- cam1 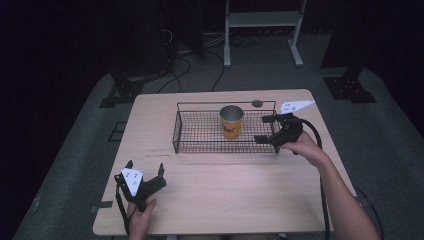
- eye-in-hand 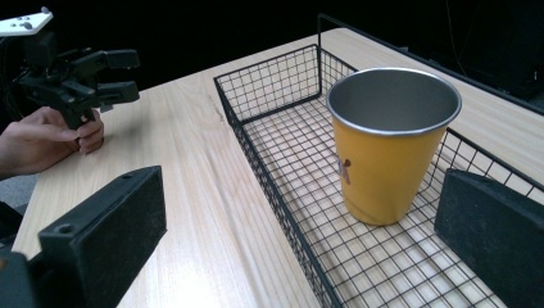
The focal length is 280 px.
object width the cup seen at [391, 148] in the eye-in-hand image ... 7.7 centimetres
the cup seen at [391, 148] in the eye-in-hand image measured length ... 11.5 centimetres
